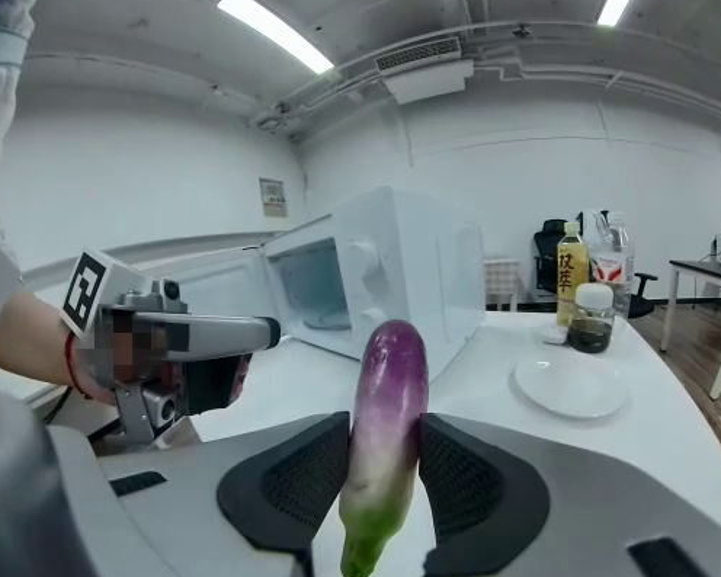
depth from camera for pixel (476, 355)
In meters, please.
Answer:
0.329 meters
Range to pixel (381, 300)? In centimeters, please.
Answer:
24.0 centimeters
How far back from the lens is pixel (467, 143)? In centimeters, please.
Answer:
227.7 centimeters
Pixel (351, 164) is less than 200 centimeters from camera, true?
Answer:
no
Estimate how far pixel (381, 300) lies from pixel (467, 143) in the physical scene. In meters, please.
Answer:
3.010 meters
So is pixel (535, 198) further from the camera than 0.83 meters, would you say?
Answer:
yes
